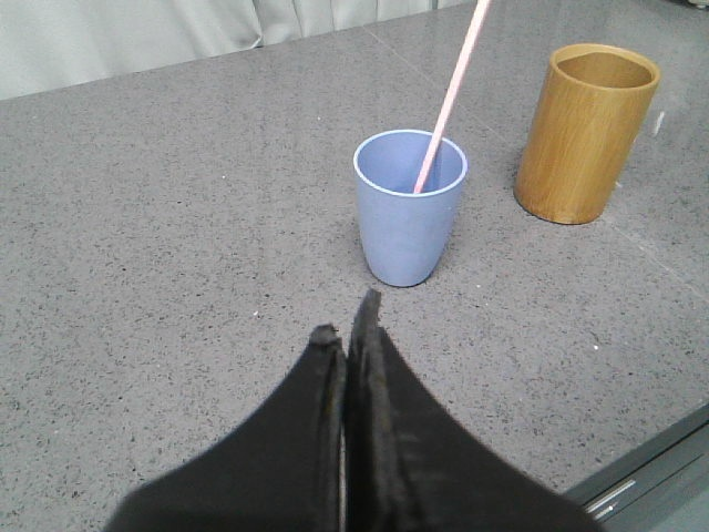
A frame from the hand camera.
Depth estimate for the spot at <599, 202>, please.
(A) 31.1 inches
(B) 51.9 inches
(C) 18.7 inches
C
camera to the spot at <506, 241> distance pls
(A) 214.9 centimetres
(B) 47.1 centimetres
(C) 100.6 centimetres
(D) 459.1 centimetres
B
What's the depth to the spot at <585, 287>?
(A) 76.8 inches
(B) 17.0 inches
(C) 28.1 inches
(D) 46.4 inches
B
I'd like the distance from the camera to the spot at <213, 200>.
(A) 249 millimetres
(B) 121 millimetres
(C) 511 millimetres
C
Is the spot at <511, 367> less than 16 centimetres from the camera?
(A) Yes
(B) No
B
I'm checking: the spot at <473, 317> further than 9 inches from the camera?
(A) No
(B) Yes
B
